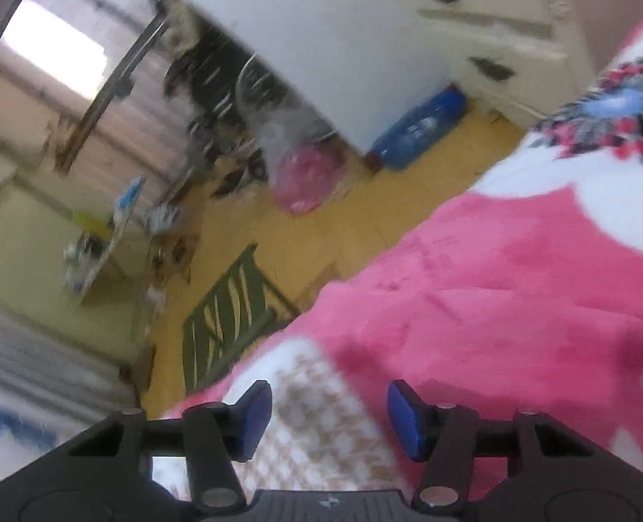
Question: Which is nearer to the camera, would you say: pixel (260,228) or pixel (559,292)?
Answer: pixel (559,292)

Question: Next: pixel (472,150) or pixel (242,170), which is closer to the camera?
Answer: pixel (472,150)

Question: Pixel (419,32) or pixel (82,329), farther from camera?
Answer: pixel (82,329)

